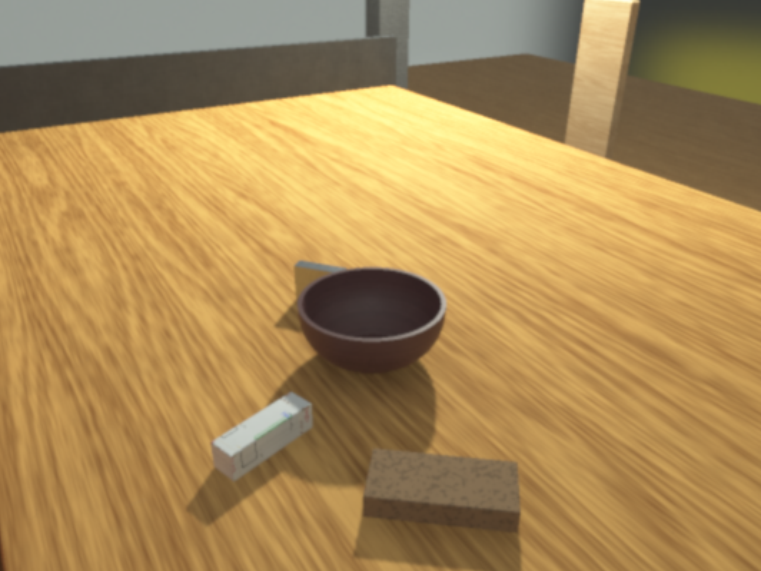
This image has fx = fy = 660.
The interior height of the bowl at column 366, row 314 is 63 mm.
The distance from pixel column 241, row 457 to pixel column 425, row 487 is 154 mm.
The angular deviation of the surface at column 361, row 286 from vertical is 12 degrees.
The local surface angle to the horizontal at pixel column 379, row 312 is 46 degrees.
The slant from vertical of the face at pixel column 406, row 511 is 0 degrees.
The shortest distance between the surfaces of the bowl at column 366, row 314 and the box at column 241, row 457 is 52 mm.
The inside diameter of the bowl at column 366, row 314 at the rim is 143 mm.
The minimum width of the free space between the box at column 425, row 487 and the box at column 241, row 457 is 76 mm.
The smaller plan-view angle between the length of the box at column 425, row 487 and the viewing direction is 82 degrees.
